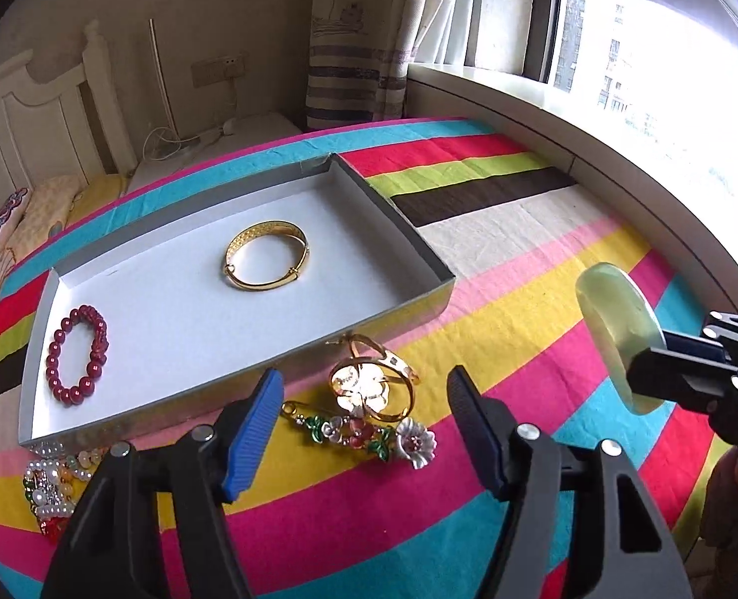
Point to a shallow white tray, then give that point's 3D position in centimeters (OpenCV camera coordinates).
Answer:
[395, 237], at (1.8, -4.1, 19.7)

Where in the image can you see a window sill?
(540, 113)

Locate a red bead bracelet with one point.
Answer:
[76, 362]

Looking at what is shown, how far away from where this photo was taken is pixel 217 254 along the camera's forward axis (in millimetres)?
207

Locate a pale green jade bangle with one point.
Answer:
[615,336]

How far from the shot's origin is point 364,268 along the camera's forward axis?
0.200 meters

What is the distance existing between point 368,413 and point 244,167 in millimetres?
296

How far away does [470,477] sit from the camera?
121 millimetres

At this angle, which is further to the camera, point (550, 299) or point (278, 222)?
point (278, 222)

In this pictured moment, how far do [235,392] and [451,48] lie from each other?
0.776 metres

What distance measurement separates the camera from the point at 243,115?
846 millimetres

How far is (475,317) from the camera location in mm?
180

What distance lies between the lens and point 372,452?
13.0cm

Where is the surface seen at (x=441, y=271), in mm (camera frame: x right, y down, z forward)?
(40, -15, 164)

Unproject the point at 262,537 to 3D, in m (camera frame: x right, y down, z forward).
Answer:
(-0.047, 0.107, 0.101)

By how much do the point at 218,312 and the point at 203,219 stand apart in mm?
102

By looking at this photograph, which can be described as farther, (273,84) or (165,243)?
(273,84)

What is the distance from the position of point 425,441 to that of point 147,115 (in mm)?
1120

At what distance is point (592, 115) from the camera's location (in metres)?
0.383

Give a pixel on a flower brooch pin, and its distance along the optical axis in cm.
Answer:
(367, 432), 12.8 cm

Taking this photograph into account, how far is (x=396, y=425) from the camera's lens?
0.131m

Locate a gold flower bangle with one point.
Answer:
(371, 391)

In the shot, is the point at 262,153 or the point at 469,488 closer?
the point at 469,488
